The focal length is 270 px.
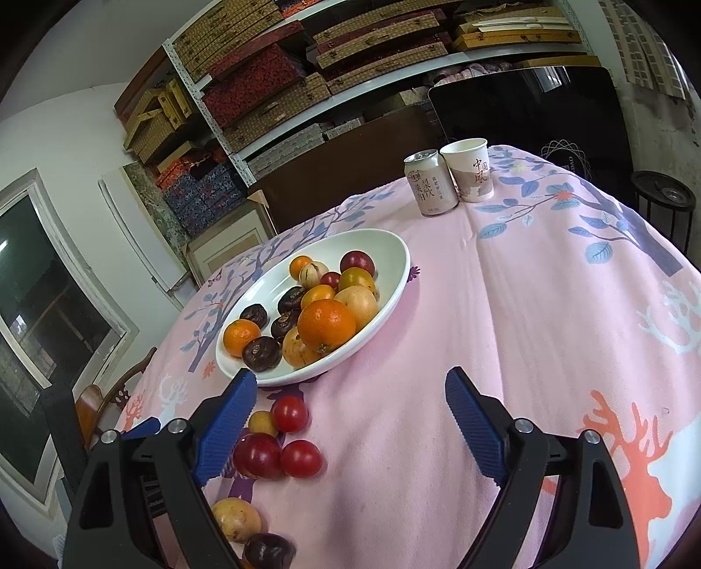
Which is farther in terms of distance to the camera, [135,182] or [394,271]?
[135,182]

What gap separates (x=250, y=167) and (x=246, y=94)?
394 millimetres

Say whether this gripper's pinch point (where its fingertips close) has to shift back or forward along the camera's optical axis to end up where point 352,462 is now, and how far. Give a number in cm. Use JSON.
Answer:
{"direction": "forward", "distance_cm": 3.4}

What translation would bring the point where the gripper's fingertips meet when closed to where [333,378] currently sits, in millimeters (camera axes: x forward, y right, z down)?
(102, -18, 34)

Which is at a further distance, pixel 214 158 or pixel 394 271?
pixel 214 158

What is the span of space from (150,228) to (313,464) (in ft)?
5.373

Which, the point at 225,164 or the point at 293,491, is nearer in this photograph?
the point at 293,491

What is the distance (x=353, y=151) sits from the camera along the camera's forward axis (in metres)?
1.020

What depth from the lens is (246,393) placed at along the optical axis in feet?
0.337

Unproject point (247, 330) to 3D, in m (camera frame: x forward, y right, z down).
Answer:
(0.288, -0.118, 0.036)

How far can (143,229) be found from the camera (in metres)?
1.163

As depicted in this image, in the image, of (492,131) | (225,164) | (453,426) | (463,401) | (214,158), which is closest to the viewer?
(463,401)

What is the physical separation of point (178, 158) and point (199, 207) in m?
0.354

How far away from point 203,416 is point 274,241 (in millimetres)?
586

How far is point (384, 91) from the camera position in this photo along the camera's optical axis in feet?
3.123

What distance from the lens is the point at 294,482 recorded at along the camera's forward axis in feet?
0.546

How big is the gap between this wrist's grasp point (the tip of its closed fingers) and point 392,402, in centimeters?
7.6

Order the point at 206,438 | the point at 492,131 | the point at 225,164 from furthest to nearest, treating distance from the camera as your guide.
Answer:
the point at 225,164, the point at 492,131, the point at 206,438

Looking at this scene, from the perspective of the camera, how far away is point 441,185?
0.344 metres

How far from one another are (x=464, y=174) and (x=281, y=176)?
101.1 centimetres

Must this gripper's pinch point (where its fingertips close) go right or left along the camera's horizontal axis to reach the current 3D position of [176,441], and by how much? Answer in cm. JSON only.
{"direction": "left", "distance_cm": 5.4}

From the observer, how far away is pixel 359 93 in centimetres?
87.8

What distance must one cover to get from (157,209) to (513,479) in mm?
1815

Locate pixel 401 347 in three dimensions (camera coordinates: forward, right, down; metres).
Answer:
(0.224, 0.041, 0.042)

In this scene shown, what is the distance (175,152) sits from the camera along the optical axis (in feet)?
3.839

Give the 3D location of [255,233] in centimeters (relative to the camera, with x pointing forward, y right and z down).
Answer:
(123.4, -47.5, -31.6)

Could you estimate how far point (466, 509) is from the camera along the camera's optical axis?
10.4 cm
